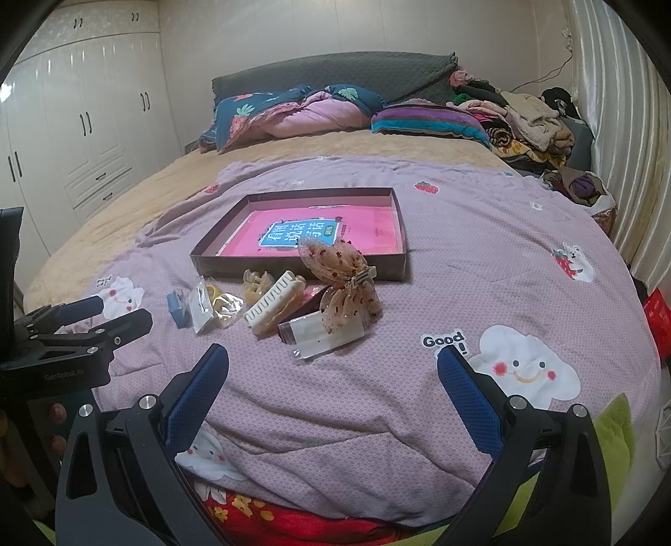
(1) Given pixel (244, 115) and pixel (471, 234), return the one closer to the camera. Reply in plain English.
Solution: That would be pixel (471, 234).
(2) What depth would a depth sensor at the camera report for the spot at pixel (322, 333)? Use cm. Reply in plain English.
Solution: The camera is 24.6 cm from the spot at pixel (322, 333).
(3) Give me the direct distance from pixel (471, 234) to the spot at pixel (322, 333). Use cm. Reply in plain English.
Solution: Approximately 30.2 cm.
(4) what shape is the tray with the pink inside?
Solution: rectangular
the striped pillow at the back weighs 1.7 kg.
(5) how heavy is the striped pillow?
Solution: the striped pillow weighs 1.7 kg.
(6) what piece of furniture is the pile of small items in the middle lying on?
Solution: the bed
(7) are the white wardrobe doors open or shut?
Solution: shut
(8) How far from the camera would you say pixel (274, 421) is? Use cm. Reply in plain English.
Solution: Around 19.8 cm.
